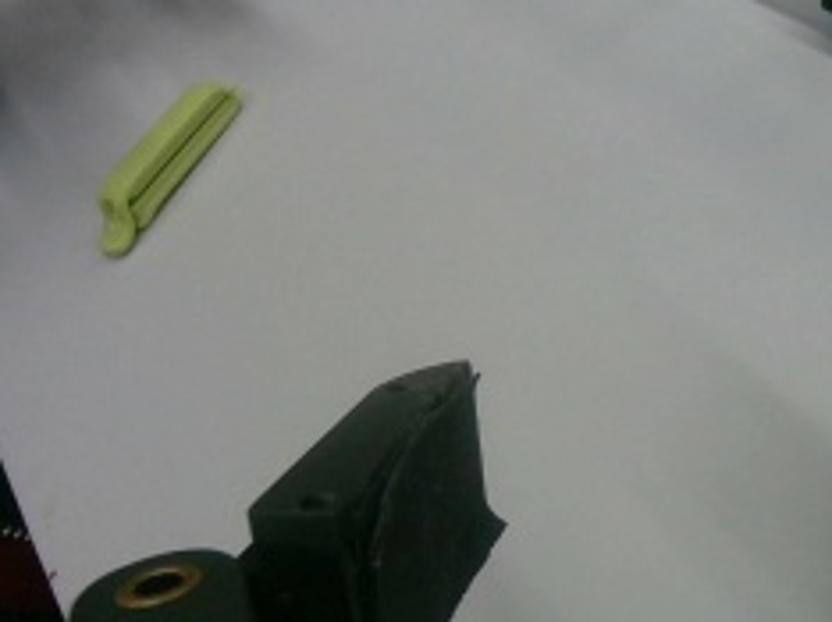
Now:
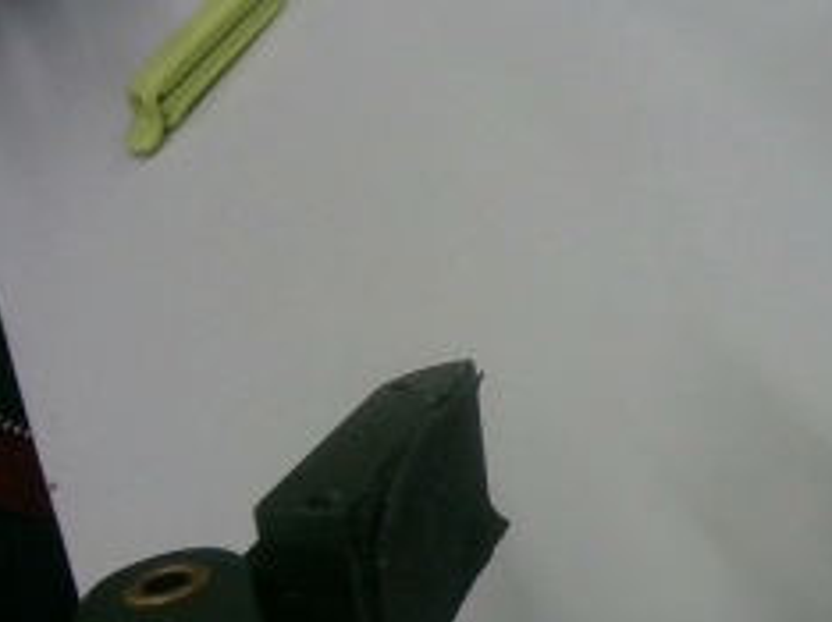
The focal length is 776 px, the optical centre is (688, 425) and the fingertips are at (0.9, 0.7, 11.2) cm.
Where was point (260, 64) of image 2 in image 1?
[223, 160]
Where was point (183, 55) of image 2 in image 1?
[149, 160]
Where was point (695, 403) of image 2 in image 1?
[675, 413]
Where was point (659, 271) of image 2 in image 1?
[622, 298]
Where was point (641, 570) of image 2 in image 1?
[640, 572]
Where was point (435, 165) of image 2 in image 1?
[399, 228]
